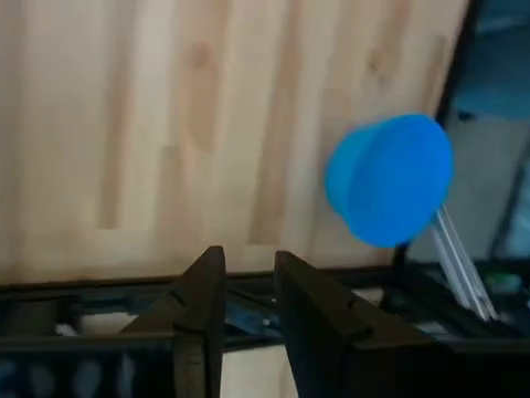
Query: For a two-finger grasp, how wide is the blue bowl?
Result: 11.5 centimetres
